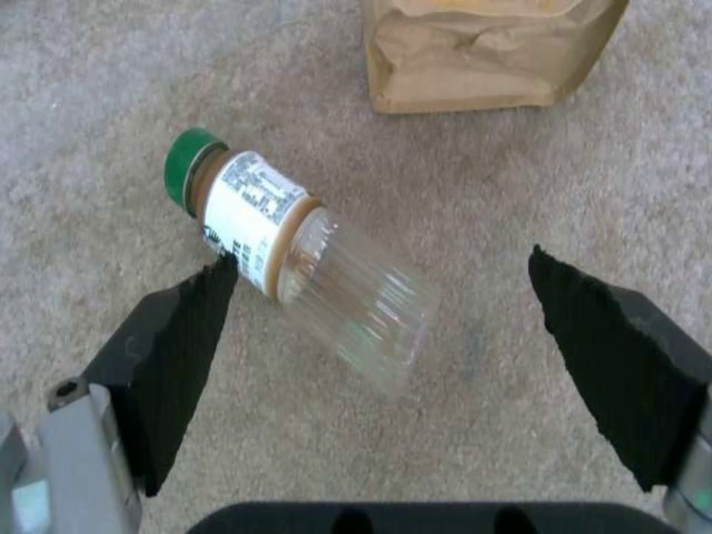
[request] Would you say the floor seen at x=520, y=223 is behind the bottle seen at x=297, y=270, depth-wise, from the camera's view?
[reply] yep
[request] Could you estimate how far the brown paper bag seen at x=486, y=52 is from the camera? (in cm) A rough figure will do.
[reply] approximately 22 cm
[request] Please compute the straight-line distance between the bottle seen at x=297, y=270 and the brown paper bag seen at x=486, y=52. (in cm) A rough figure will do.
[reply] approximately 15 cm
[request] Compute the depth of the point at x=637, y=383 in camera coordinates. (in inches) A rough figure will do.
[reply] approximately 3 in
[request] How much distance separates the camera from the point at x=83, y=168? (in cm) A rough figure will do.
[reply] approximately 26 cm
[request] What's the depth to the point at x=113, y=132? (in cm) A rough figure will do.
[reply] approximately 27 cm
